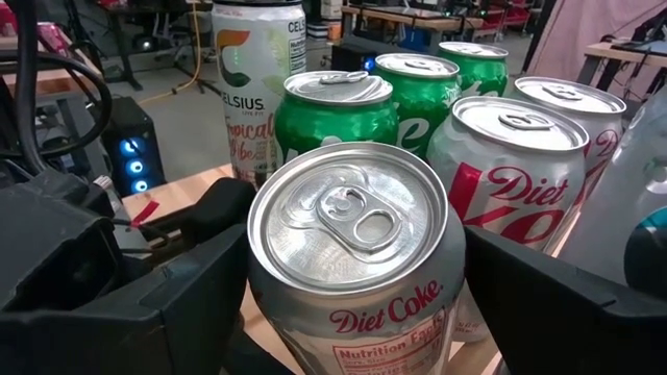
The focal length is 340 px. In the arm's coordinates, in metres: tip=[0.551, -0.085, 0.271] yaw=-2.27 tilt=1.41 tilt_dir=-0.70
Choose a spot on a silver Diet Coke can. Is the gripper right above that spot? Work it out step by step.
Silver Diet Coke can: at (354, 225)
Where the gripper would land: (363, 241)
Offset right in the image ≈ -0.005 m
Offset up in the image ≈ -0.012 m, after correcting for the viewing angle (in raw pixels, the point is above the landing spot)
Image right, in the arm's axes = (cos(yaw), sin(yaw)) = (cos(-2.27), sin(-2.27)) = (-0.644, -0.765)
Image up, in the arm's axes = (-sin(yaw), cos(yaw)) = (0.765, -0.644)
Move = offset right * image right + offset up * image up = -0.005 * (-0.644, -0.765) + (-0.012) * (0.765, -0.644) = (-0.006, 0.012) m
Goal = tip + move = (0.551, -0.085) + (-0.006, 0.012) = (0.545, -0.073) m
Distance to move = sqrt((-0.006)^2 + 0.012^2) = 0.013 m
Lined up (within 0.02 m)? 0.013 < 0.02, so yes
